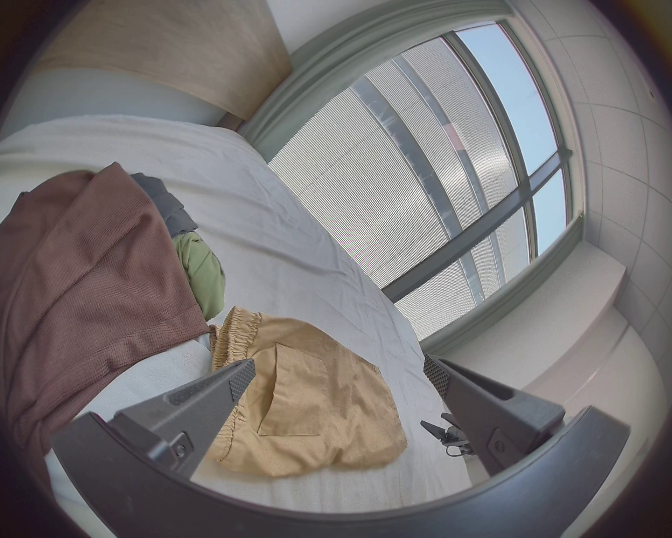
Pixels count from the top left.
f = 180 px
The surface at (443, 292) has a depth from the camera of 59 inches.
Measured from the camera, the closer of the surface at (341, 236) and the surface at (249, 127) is the surface at (249, 127).
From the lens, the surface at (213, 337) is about 7 inches away.
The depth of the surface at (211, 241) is 12 inches.
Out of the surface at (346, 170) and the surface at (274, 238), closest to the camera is the surface at (274, 238).
